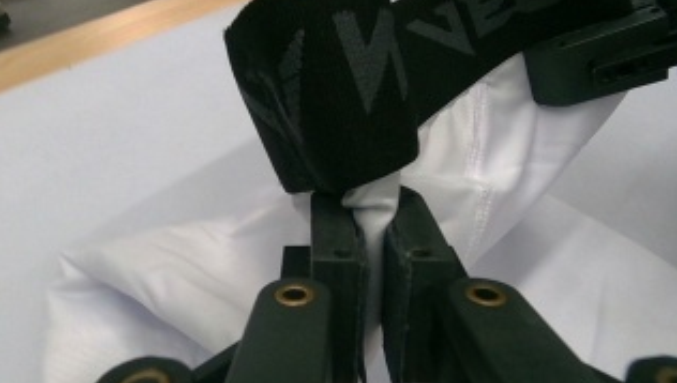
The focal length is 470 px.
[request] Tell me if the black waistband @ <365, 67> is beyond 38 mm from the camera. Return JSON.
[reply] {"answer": true}
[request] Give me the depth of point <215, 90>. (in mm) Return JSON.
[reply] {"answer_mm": 301}
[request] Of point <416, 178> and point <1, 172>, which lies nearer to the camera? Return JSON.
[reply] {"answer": "point <416, 178>"}
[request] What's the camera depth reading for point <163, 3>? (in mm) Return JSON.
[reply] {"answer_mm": 428}
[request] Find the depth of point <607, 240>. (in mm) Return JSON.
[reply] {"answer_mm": 231}
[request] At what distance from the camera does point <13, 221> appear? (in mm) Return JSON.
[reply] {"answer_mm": 222}
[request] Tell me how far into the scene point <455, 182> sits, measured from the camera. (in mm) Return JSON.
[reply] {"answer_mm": 126}
